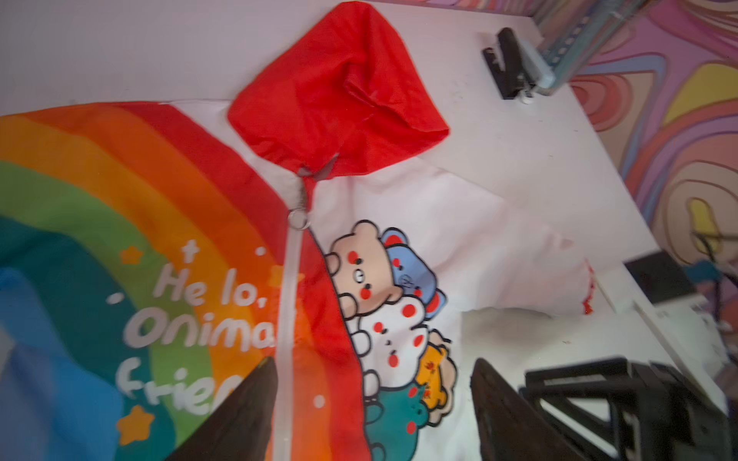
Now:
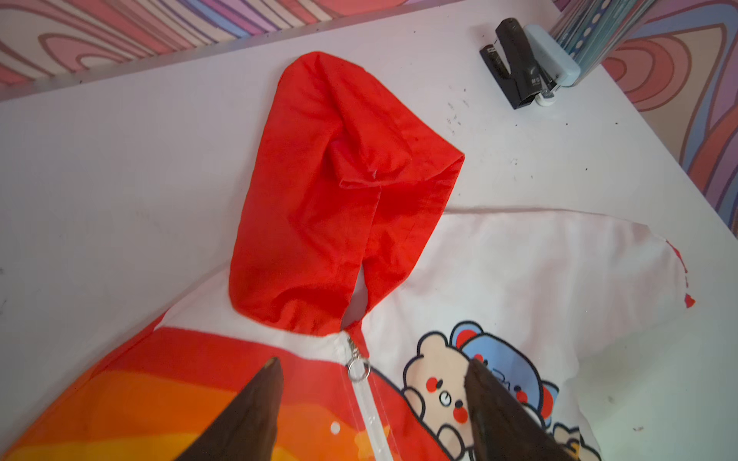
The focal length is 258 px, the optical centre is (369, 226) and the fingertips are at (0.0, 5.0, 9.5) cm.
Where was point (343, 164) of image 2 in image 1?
[354, 76]
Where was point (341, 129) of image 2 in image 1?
[364, 59]
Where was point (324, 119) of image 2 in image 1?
[353, 46]
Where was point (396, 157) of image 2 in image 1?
[396, 95]
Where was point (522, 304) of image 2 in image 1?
[448, 244]
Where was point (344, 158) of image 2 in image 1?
[356, 75]
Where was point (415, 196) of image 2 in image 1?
[398, 134]
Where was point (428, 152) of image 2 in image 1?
[423, 113]
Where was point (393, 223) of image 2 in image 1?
[374, 137]
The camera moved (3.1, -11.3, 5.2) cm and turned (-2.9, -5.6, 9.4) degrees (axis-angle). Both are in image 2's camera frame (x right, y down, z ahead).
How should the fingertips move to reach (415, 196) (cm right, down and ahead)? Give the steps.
In image 1: (398, 134)
Lens distortion: small
Without the rotation = (398, 134) rotated by (2.9, 5.6, -9.4) degrees = (407, 112)
Parallax in y = 112 − 196 = -84 px
Pixels from centre = 112 − 226 = -114 px
Depth = (focal length × move down − pixels from centre × move ahead) / parallax = (258 × (-11.3) − (-114) × 5.2) / (-84) = (-2915.4 − (-592.8)) / (-84) = -2322.6 / (-84) = 27.6 cm
Right of the camera = (x − centre x) × depth / focal length = (415 − 369) × 27.6 / 258 = 4.9 cm
Down from the camera = (y − centre y) × depth / focal length = (196 − 226) × 27.6 / 258 = -3.2 cm
Offset = (right, down, depth) − fingertips = (4.9, -3.2, 27.6) − (0.0, 5.0, 9.5) = (4.9, -8.2, 18.1) cm
Between the fingers? no
